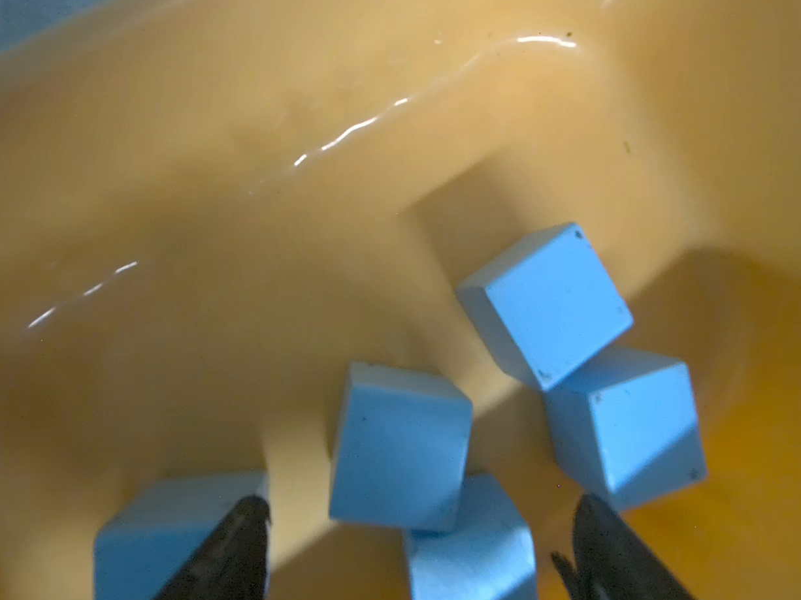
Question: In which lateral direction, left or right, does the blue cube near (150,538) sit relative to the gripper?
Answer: Left.

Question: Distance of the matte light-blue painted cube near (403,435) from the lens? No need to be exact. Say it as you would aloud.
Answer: Eleven centimetres.

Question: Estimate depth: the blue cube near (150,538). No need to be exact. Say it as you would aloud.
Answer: Ten centimetres.

